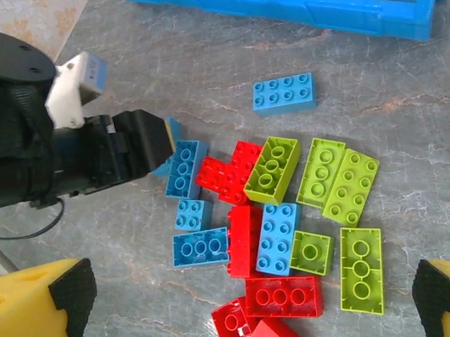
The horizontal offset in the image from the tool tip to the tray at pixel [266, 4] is 1.4 centimetres right.
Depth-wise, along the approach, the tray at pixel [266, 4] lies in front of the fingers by 31.2 centimetres.
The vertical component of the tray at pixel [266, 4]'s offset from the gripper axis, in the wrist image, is 5.4 centimetres up.
